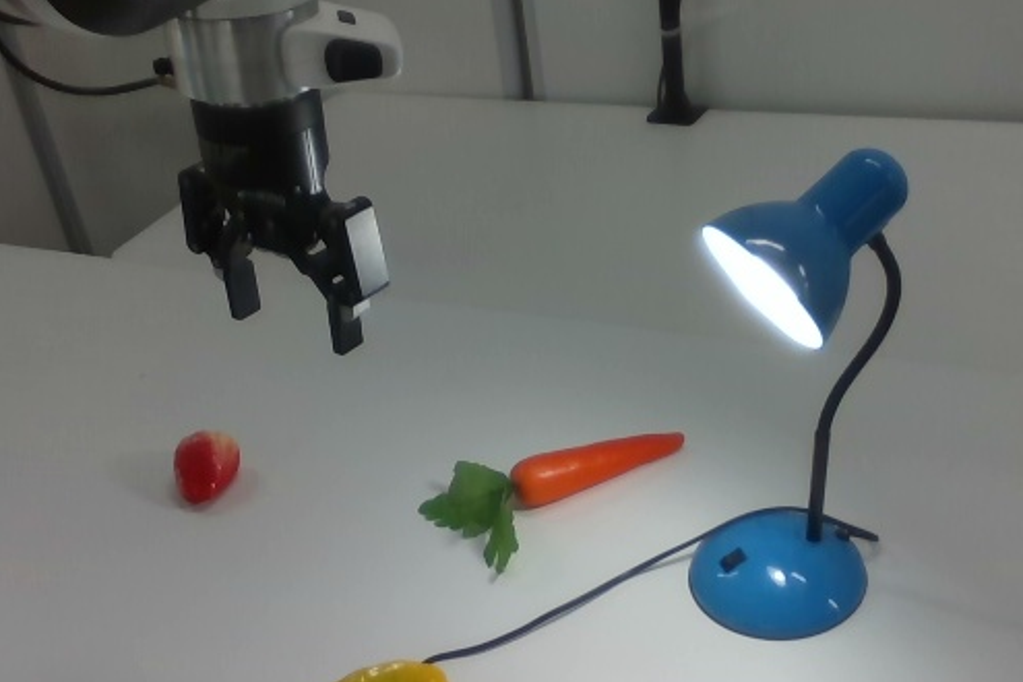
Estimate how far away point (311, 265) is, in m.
0.757
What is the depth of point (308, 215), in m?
0.746
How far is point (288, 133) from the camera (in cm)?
71.8
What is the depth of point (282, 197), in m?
0.751
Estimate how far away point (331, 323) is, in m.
0.780
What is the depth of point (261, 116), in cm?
70.9
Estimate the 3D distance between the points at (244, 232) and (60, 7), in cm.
21.6
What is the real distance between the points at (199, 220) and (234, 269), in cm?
3.9
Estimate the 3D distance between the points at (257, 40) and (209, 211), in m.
0.163
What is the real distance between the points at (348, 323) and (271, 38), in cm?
18.1
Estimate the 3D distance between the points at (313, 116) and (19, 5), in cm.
17.3
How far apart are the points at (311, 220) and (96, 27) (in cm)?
17.8
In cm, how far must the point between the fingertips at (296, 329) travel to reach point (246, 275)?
5.1
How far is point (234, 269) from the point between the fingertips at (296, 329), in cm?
5.7
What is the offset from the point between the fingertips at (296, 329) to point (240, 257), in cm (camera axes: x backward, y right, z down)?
-0.3, -3.7, -4.8
